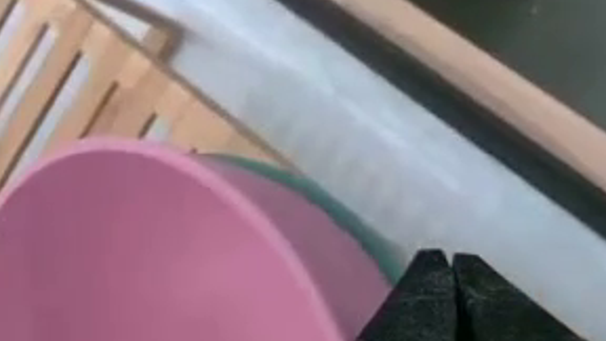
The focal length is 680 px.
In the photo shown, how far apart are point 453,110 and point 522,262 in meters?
0.10

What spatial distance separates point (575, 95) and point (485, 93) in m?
0.91

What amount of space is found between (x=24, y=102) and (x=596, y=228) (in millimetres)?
299

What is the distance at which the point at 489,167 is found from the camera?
0.40 m

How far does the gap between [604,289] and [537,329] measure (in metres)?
0.32

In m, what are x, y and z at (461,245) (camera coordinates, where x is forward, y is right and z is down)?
(0.405, 0.096, 0.045)

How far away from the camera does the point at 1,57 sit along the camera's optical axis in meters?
0.36

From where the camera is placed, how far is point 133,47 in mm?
321

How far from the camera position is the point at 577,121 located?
36.6cm

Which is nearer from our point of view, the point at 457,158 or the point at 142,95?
the point at 142,95

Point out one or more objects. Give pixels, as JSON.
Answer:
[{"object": "teal green bowl", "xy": [356, 228]}]

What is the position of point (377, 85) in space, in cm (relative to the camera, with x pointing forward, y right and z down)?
(44.4, 5.0, -5.6)

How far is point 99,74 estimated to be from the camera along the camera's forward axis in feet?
1.07

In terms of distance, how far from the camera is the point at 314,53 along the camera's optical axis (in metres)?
0.47

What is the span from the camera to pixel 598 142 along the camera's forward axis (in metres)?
0.36

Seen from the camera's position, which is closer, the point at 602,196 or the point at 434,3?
the point at 602,196

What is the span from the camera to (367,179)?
1.447 ft

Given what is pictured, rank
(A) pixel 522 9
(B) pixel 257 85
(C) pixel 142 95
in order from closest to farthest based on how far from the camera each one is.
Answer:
(C) pixel 142 95, (B) pixel 257 85, (A) pixel 522 9
